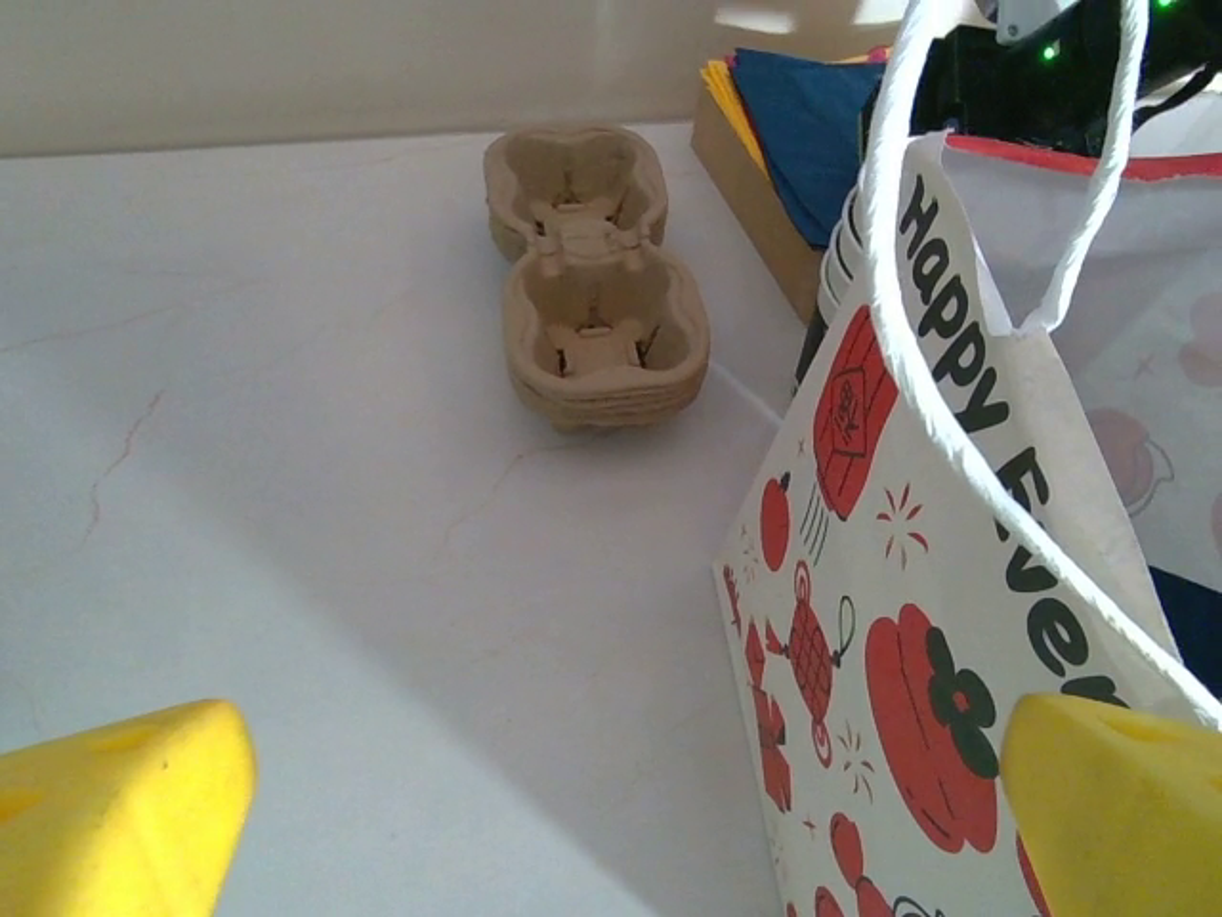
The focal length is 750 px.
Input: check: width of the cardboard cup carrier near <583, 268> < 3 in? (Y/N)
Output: N
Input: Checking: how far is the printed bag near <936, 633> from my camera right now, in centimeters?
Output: 16.9
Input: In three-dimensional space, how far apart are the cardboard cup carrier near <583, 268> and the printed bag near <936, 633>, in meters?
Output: 0.297
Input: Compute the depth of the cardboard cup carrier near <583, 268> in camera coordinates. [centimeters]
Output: 41.4
